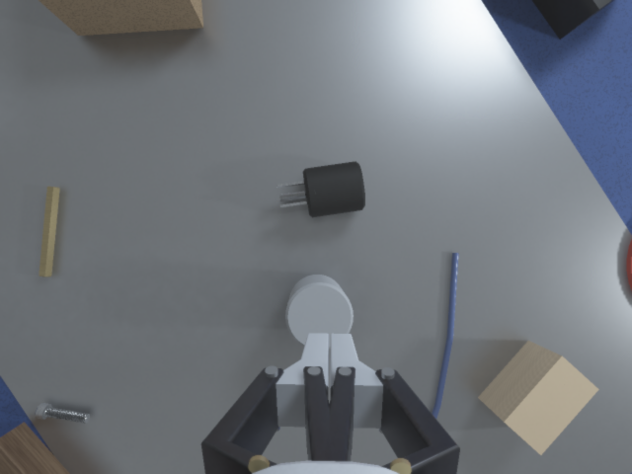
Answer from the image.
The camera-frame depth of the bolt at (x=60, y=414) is 26.0 cm.
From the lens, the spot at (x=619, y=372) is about 27.6 cm away.
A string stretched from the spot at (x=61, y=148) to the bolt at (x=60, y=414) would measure 17.2 cm.
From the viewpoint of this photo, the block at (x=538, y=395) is 23.8 cm away.
